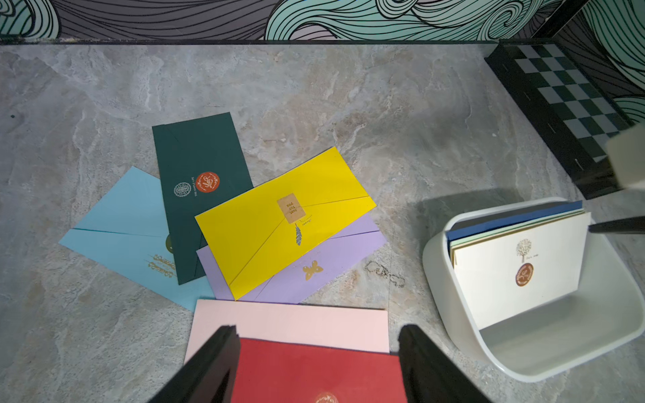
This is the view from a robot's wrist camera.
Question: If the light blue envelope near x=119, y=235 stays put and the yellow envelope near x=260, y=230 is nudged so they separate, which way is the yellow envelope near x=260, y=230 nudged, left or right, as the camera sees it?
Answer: right

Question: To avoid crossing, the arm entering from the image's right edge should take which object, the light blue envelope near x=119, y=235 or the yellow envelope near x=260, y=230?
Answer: the yellow envelope

